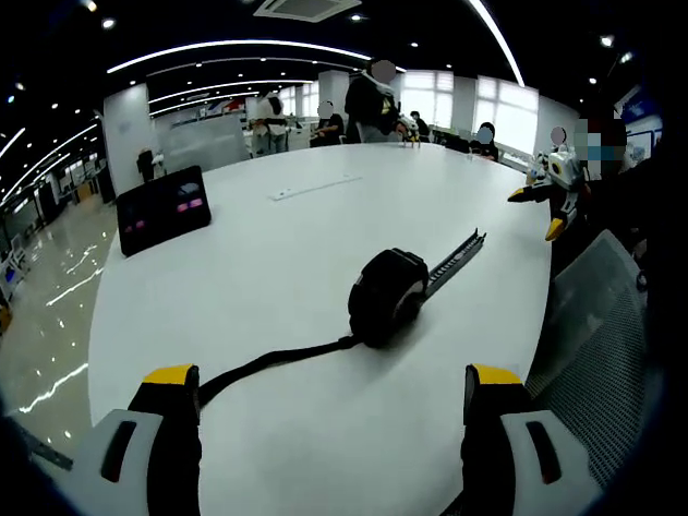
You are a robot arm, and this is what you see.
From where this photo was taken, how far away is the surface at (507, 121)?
I'd say 3.503 m.
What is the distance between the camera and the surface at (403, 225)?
0.436 m, roughly.
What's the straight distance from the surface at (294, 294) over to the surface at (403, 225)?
Best guess: 0.261 m.
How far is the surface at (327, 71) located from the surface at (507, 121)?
Estimated: 4.824 m.
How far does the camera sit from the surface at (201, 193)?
It's 0.421 m away.
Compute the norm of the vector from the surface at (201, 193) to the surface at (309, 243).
Estimated: 0.285 m.
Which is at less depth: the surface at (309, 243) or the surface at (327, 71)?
I'd say the surface at (309, 243).
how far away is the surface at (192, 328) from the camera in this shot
Depth: 0.219 m.
